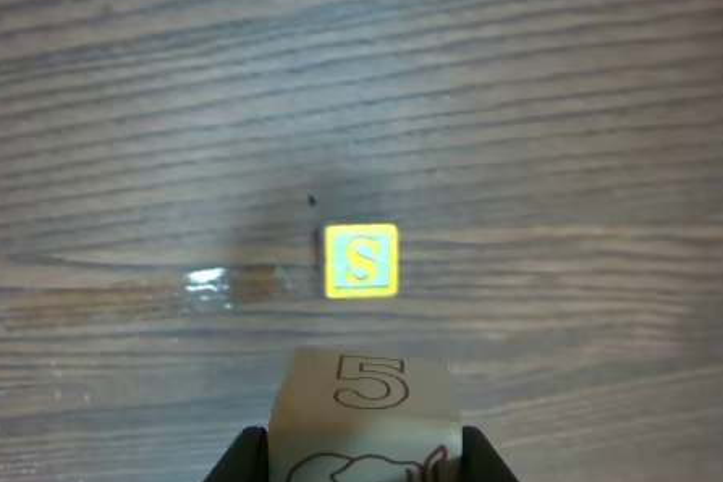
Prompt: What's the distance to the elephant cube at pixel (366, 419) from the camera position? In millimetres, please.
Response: Around 85 mm

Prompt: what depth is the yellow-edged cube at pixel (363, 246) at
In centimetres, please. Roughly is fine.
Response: Around 22 cm

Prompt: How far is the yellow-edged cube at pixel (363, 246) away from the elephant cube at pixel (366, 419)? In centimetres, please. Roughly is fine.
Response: Around 14 cm

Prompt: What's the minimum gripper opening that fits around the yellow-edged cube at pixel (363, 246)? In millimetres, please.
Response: Around 30 mm

